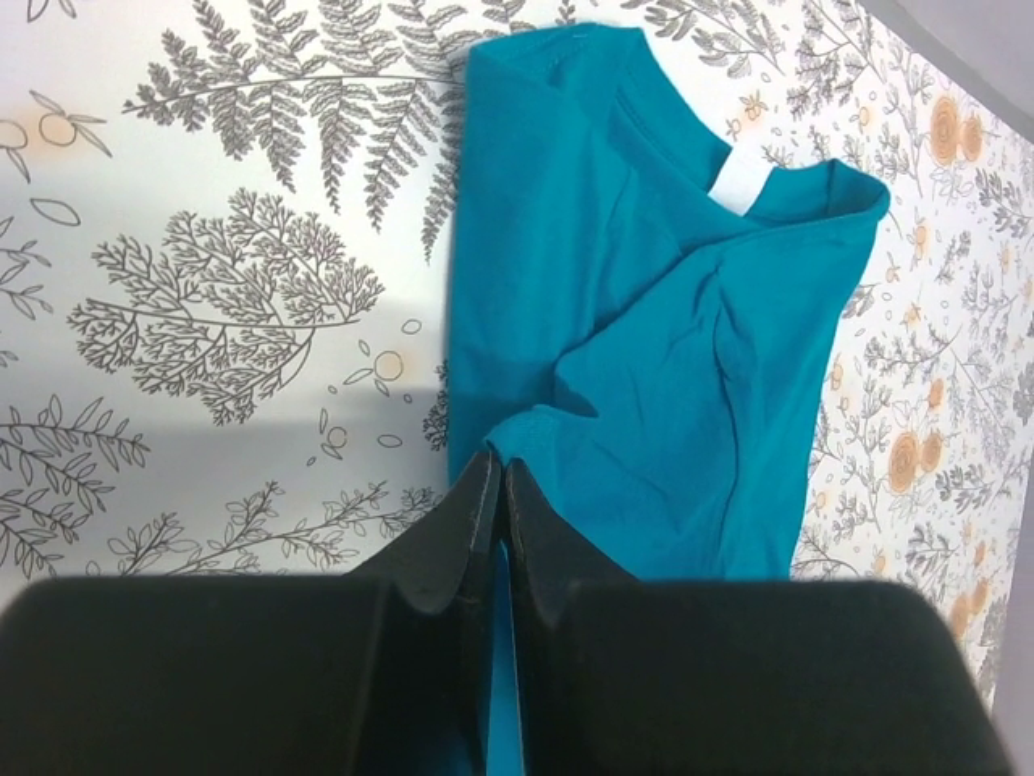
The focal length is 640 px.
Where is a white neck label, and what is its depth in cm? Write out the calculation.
Location: (737, 186)
Endpoints: (726, 207), (754, 156)
Apparent size = √((754 − 726)² + (207 − 156)²) = 58 px
Physical size ≈ 2.3 cm
Distance from the camera = focal length × physical size / apparent size = 640 × 2.3 / 58 = 25.4 cm
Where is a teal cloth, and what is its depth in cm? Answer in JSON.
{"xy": [640, 330], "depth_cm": 22.8}
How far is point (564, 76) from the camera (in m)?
0.194
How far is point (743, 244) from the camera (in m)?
0.255
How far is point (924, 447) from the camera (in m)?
0.411
